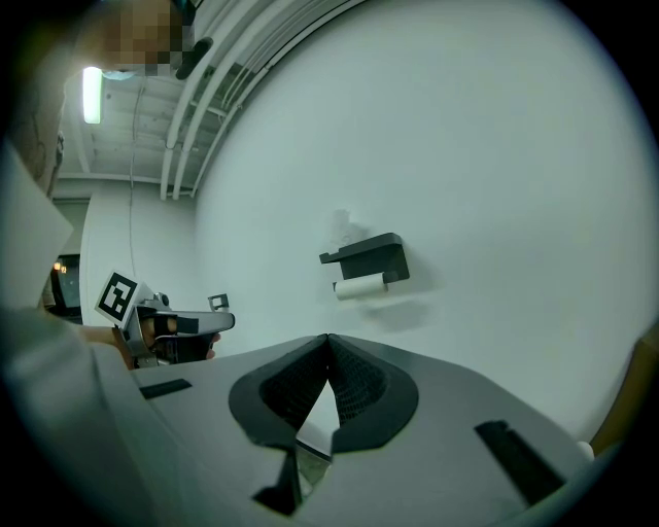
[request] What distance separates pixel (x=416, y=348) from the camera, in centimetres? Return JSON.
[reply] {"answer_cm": 31.1}
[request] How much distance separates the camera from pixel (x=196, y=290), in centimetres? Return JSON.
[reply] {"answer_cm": 158.8}
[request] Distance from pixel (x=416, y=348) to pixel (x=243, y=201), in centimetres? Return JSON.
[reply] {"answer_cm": 97.5}
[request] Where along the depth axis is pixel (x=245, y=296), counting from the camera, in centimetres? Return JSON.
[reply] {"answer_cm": 78.1}
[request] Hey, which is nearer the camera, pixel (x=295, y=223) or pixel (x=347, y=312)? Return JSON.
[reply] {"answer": "pixel (x=347, y=312)"}
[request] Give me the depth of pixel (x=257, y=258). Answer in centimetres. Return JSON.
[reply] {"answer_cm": 67.9}
